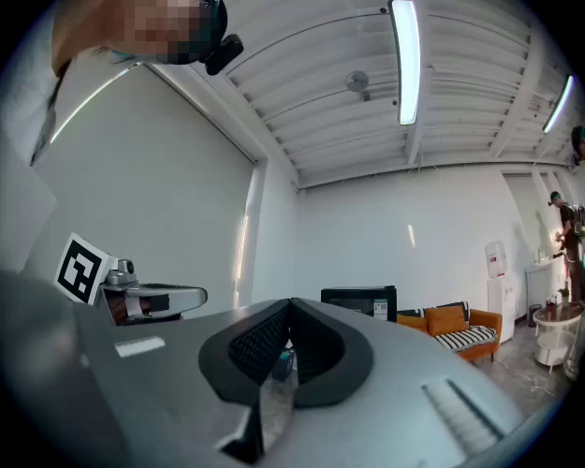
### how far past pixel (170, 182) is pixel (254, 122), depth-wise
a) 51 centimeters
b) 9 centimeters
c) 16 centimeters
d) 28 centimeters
a

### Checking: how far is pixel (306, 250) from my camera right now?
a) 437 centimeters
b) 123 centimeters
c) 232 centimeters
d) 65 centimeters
c

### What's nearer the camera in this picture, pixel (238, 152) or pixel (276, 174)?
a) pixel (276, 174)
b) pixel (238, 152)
b

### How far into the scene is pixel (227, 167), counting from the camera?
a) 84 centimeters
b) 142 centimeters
b

